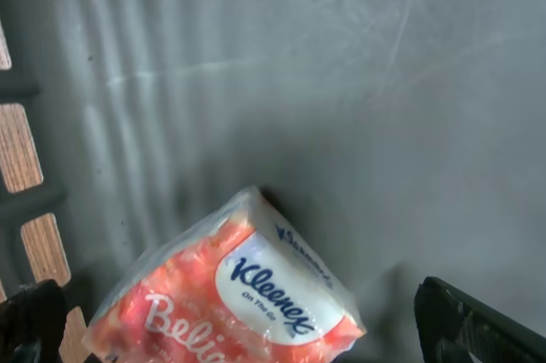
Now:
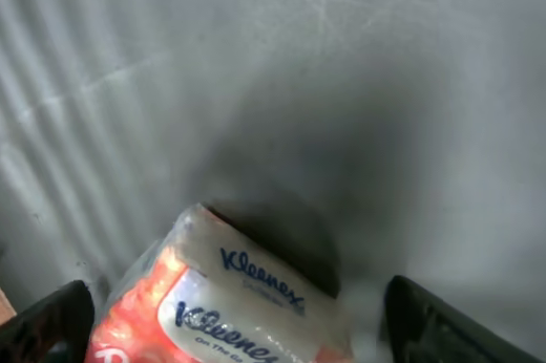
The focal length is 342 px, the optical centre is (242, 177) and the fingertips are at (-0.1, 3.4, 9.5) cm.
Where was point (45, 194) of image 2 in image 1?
[111, 155]
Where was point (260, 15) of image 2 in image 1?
[344, 47]
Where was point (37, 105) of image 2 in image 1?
[129, 75]
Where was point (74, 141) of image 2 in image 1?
[154, 113]
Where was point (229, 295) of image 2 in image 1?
[283, 259]
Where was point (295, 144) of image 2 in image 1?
[347, 151]
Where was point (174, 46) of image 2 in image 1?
[266, 55]
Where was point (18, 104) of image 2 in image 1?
[111, 71]
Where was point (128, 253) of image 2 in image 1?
[175, 223]
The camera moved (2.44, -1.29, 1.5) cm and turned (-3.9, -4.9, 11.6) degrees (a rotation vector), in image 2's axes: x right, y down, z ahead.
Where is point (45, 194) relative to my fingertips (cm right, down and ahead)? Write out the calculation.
Same point in image 1: (111, 155)
Lens distortion: small
Without the rotation = (111, 155) rotated by (3.9, 4.9, -11.6) degrees = (139, 156)
Parallax in x = 139 - 45 = 94 px
Pixels from centre = 139 - 242 = -103 px
Depth = (focal length * move right - pixels from centre * move ahead) / parallax = (342 * 2.44 - (-103) * 1.5) / 94 = (834.48 - (-154.5)) / 94 = 988.98 / 94 = 10.5 cm
Right of the camera = (x - centre x) * depth / focal length = (45 - 242) * 10.5 / 342 = -6.0 cm
Down from the camera = (y - centre y) * depth / focal length = (194 - 177) * 10.5 / 342 = 0.5 cm
From the fingertips = (right, down, depth) - fingertips = (-6.0, 0.5, 10.5) - (-0.1, 3.4, 9.5) = (-5.9, -2.9, 1.0) cm
Is that point where the fingertips would close? no
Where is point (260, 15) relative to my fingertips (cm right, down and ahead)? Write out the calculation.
Same point in image 1: (344, 47)
Lens distortion: small
Without the rotation = (344, 47) rotated by (3.9, 4.9, -11.6) degrees = (348, -6)
Parallax in x = 348 - 260 = 88 px
Pixels from centre = 348 - 242 = 106 px
Depth = (focal length * move right - pixels from centre * move ahead) / parallax = (342 * 2.44 - 106 * 1.5) / 88 = (834.48 - 159) / 88 = 675.48 / 88 = 7.7 cm
Right of the camera = (x - centre x) * depth / focal length = (260 - 242) * 7.7 / 342 = 0.4 cm
Down from the camera = (y - centre y) * depth / focal length = (15 - 177) * 7.7 / 342 = -3.6 cm
From the fingertips = (right, down, depth) - fingertips = (0.4, -3.6, 7.7) - (-0.1, 3.4, 9.5) = (0.5, -7.0, -1.8) cm
Is that point where the fingertips would close? no
